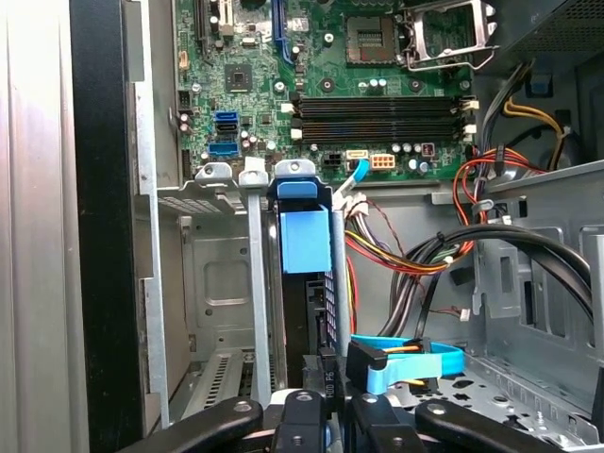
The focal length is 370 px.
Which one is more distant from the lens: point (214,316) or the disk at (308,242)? Point (214,316).
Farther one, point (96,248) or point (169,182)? Point (169,182).
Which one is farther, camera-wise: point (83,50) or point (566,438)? Point (566,438).
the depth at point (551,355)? 24.6 centimetres.
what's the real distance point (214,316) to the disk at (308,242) 17.9 centimetres.
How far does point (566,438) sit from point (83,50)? 27.4 centimetres.
